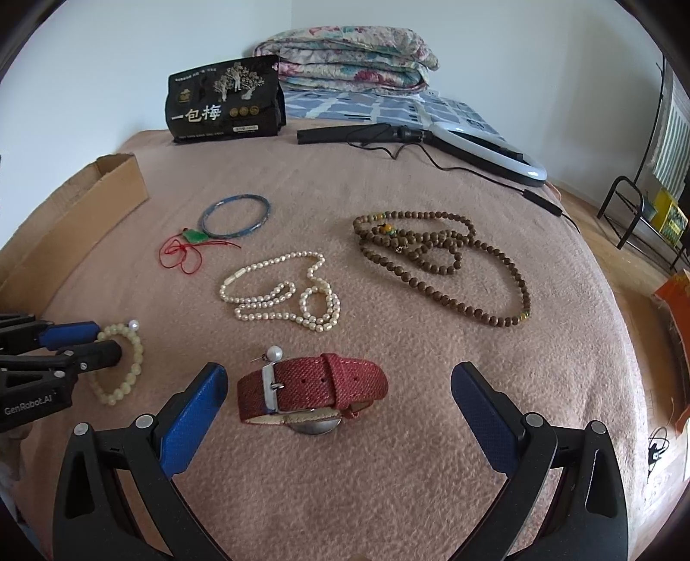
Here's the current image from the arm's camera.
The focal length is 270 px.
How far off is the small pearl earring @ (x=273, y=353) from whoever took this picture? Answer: 13.8cm from the camera.
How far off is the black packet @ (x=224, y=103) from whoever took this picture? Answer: 34.7cm from the camera.
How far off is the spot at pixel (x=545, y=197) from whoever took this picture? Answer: 31.8cm from the camera.
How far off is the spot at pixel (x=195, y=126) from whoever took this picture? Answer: 36.6cm from the camera.
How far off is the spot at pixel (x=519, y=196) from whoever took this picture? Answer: 29.9cm from the camera.
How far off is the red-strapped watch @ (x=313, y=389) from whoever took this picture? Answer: 8.3cm from the camera.
